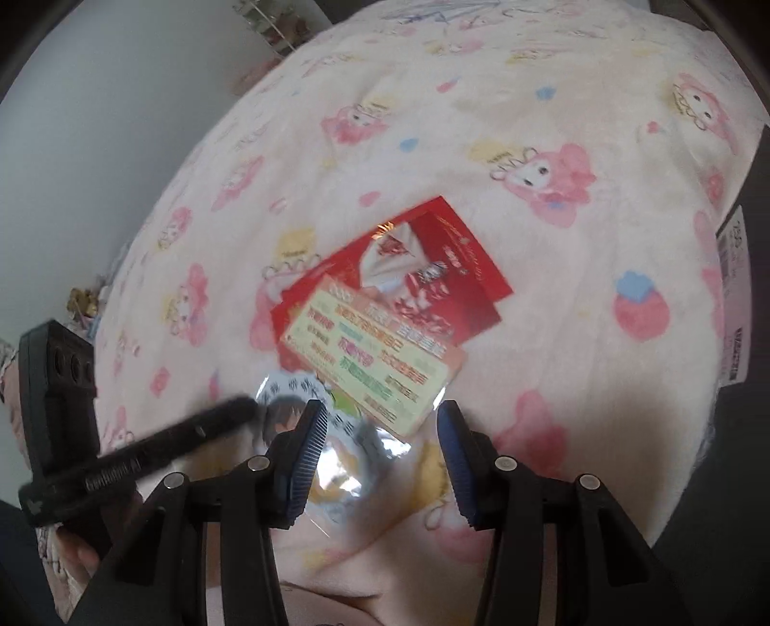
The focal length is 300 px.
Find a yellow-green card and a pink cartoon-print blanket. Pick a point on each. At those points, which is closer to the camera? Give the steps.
Yellow-green card: at (376, 371), depth: about 15.2 cm
Pink cartoon-print blanket: at (481, 121), depth: about 18.4 cm
Compare the depths: 15.2 < 18.4
Closer: yellow-green card
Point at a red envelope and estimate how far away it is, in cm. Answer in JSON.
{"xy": [433, 270], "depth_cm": 15.8}
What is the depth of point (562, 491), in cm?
6.3
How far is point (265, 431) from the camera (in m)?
0.170
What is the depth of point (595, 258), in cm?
11.2
